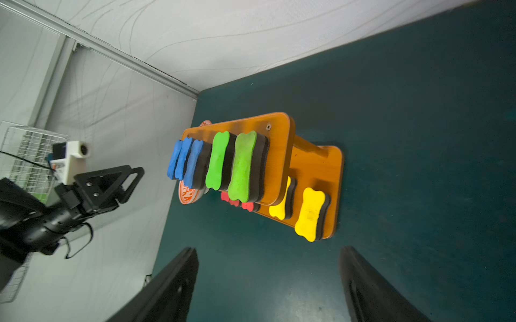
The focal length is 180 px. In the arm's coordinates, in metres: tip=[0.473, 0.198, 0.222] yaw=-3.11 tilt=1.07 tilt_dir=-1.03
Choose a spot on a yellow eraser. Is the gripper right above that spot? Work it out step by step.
Yellow eraser: pixel (309, 227)
Where the gripper would land: (370, 251)
Gap right in the image ≈ -0.069 m
Gap up in the image ≈ 0.029 m
Image right, in the arm's axes = (cos(yaw), sin(yaw)) = (cos(-3.11), sin(-3.11)) = (-1.000, -0.032)
Image up, in the arm's axes = (-sin(yaw), cos(yaw)) = (0.032, -1.000)
Move = gap right × image right + gap up × image up = -0.069 × (-1.000, -0.032) + 0.029 × (0.032, -1.000) = (0.070, -0.027) m
New position = tip + move = (0.473, 0.198) + (0.070, -0.027) = (0.543, 0.171) m
Length of the move = √(0.070² + (-0.027)²) = 0.075 m
Lined up (within 0.02 m)? 0.075 ≥ 0.02, so no
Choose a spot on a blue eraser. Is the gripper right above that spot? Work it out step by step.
Blue eraser: pixel (187, 142)
Where the gripper would land: (370, 251)
Gap right in the image ≈ -0.217 m
Gap up in the image ≈ 0.158 m
Image right, in the arm's axes = (cos(yaw), sin(yaw)) = (cos(-3.11), sin(-3.11)) = (-1.000, -0.032)
Image up, in the arm's axes = (-sin(yaw), cos(yaw)) = (0.032, -1.000)
Move = gap right × image right + gap up × image up = -0.217 × (-1.000, -0.032) + 0.158 × (0.032, -1.000) = (0.222, -0.151) m
New position = tip + move = (0.473, 0.198) + (0.222, -0.151) = (0.695, 0.047) m
Length of the move = √(0.222² + (-0.151)²) = 0.268 m
Lined up (within 0.02 m)? 0.268 ≥ 0.02, so no
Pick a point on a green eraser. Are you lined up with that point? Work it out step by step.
Green eraser: pixel (246, 140)
Where the gripper would land: (370, 251)
Gap right in the image ≈ -0.065 m
Gap up in the image ≈ 0.108 m
Image right, in the arm's axes = (cos(yaw), sin(yaw)) = (cos(-3.11), sin(-3.11)) = (-1.000, -0.032)
Image up, in the arm's axes = (-sin(yaw), cos(yaw)) = (0.032, -1.000)
Move = gap right × image right + gap up × image up = -0.065 × (-1.000, -0.032) + 0.108 × (0.032, -1.000) = (0.068, -0.106) m
New position = tip + move = (0.473, 0.198) + (0.068, -0.106) = (0.541, 0.092) m
Length of the move = √(0.068² + (-0.106)²) = 0.126 m
Lined up (within 0.02 m)? 0.126 ≥ 0.02, so no
